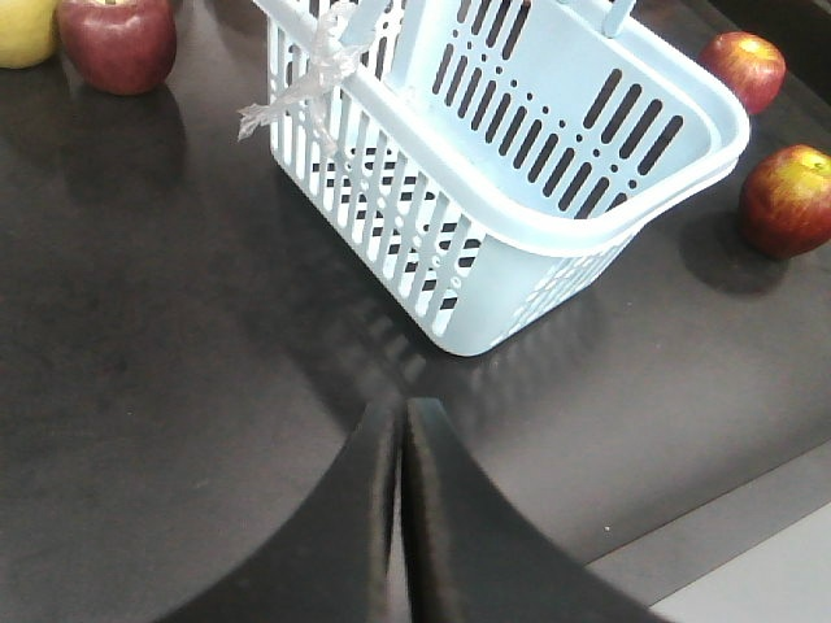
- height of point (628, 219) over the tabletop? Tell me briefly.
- Its height is 14.4 cm.
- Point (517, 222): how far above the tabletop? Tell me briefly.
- Its height is 14.5 cm.
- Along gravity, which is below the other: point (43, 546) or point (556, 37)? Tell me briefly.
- Point (43, 546) is lower.
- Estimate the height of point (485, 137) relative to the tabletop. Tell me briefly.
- Its height is 2.1 cm.
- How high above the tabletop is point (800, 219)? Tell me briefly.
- Its height is 4.4 cm.
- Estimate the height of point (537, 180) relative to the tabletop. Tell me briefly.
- Its height is 2.3 cm.
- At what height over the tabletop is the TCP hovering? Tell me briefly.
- I'd estimate 21.5 cm.
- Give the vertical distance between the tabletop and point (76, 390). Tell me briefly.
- Its height is 0.0 cm.
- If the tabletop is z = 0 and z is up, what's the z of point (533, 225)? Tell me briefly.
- It's 14.6 cm up.
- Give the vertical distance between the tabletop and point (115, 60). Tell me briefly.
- Its height is 3.8 cm.
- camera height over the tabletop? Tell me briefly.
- The camera is at 32.6 cm.
